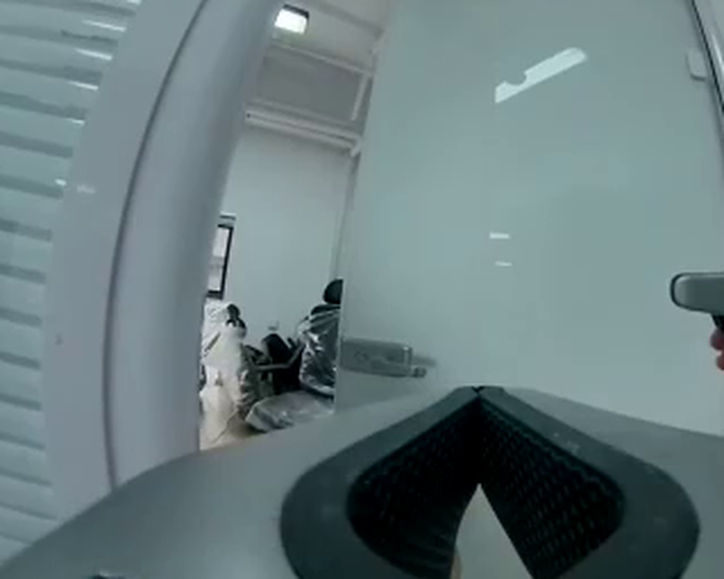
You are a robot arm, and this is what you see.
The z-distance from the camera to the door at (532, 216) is 63.2 centimetres.
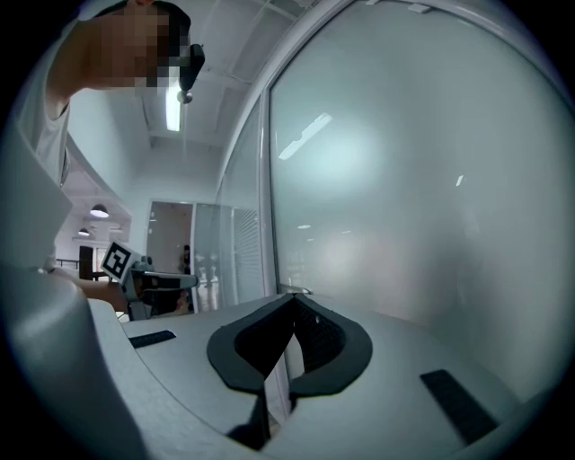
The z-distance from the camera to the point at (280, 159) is 52.4 centimetres.
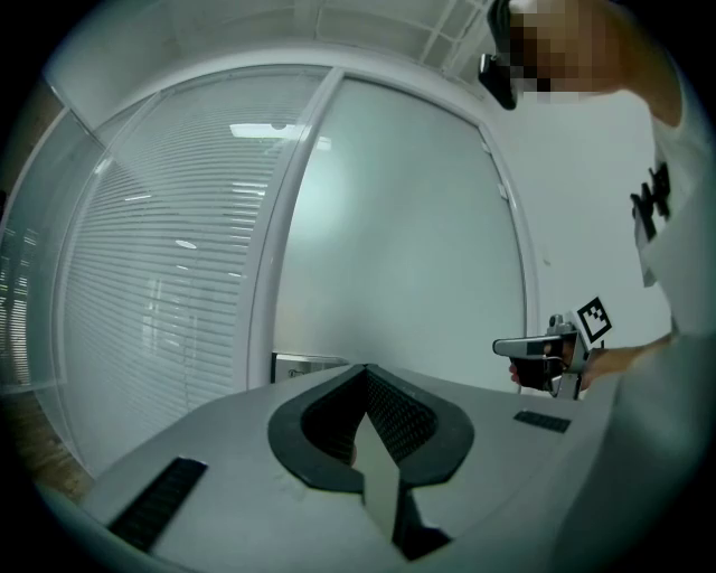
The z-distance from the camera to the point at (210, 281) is 29.4 centimetres.
